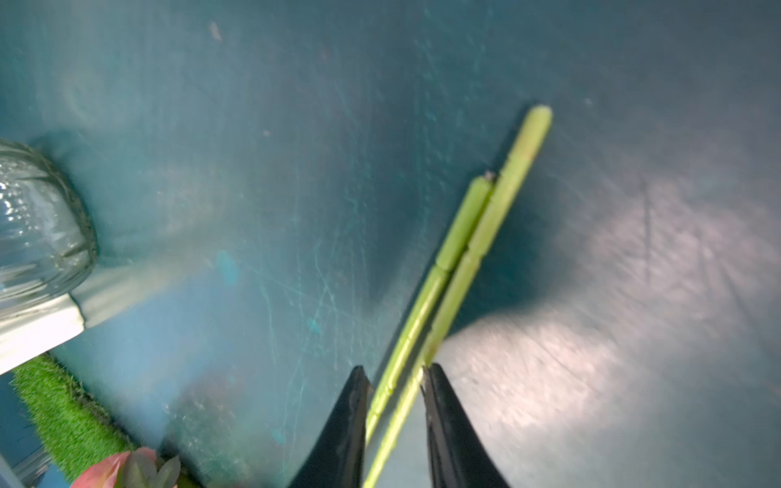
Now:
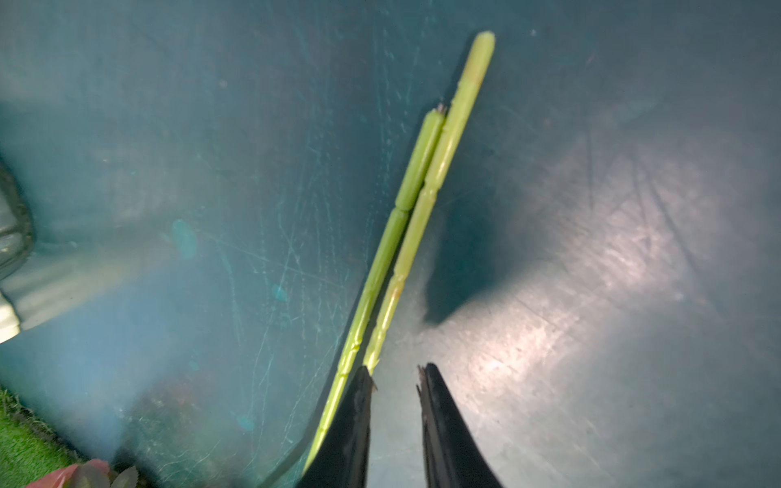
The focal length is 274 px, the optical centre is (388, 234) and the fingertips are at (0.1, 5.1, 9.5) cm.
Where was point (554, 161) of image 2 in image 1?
[606, 231]
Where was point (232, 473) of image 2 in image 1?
[264, 478]
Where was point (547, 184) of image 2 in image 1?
[597, 253]
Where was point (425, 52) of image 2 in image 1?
[468, 116]
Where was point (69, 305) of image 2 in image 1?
[123, 309]
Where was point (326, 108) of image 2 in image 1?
[364, 162]
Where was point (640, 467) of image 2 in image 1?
out of view
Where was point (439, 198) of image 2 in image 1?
[482, 264]
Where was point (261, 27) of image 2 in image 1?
[302, 83]
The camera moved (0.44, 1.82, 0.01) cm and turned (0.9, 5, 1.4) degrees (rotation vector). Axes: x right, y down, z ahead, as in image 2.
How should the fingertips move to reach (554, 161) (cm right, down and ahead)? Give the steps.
In image 1: (606, 231)
Lens distortion: small
Corrected for the turn = (606, 231) rotated by (-0.9, -5, -1.4) degrees = (569, 231)
Shift in y = 231 − 161 = 70 px
Pixels from centre = 231 − 234 = -3 px
Depth = (focal length × move down − pixels from centre × move ahead) ÷ shift = (274 × 1.82 − (-3) × 0.01) ÷ 70 = (498.68 − (-0.03)) ÷ 70 = 498.71 ÷ 70 = 7.1 cm
Right of the camera = (x − centre x) × depth ÷ focal length = (554 − 388) × 7.1 ÷ 274 = 4.3 cm
Down from the camera = (y − centre y) × depth ÷ focal length = (161 − 234) × 7.1 ÷ 274 = -1.9 cm
From the fingertips = (right, down, depth) − fingertips = (4.3, -1.9, 7.1) − (0.1, 5.1, 9.5) = (4.2, -7.0, -2.4) cm
Would the fingertips close on that exact spot? no
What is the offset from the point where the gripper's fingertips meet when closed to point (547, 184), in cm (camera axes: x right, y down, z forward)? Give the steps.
In image 1: (597, 253)
Lens distortion: small
Corrected for the turn = (597, 253) rotated by (-0.9, -5, -1.4) degrees = (562, 252)
Shift in y = 252 − 184 = 68 px
Pixels from centre = 252 − 234 = 18 px
Depth = (focal length × move down − pixels from centre × move ahead) ÷ shift = (274 × 1.82 − 18 × 0.01) ÷ 68 = (498.68 − 0.18) ÷ 68 = 498.5 ÷ 68 = 7.3 cm
Right of the camera ≈ 4.2 cm
Down from the camera ≈ -1.2 cm
From the fingertips = (right, down, depth) − fingertips = (4.2, -1.2, 7.3) − (0.1, 5.1, 9.5) = (4.1, -6.3, -2.2) cm
Would the fingertips close on that exact spot? no
